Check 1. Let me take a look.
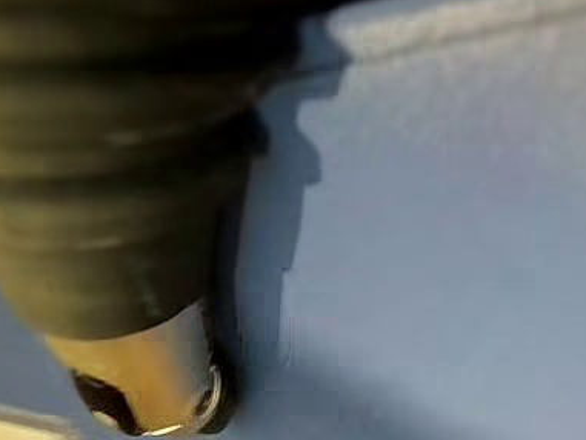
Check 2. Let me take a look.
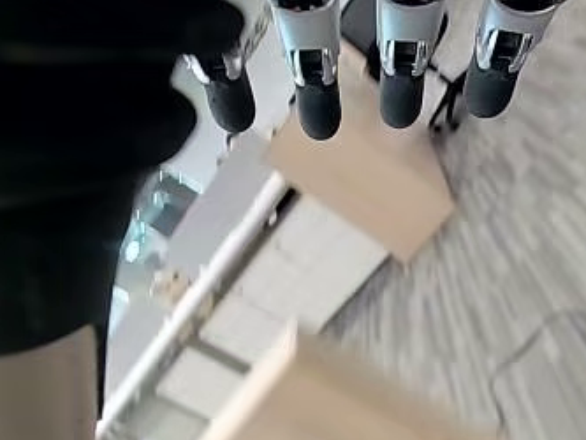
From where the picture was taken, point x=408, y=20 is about 16 cm away.
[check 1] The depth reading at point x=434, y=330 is 8 cm.
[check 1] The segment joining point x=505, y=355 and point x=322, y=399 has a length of 4 cm.
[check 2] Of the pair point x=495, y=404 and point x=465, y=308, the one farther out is point x=465, y=308.
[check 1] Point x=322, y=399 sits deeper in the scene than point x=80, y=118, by 3 cm.
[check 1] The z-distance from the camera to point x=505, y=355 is 8 cm.
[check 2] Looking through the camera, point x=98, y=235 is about 8 cm away.
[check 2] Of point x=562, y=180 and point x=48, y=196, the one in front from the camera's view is point x=48, y=196.
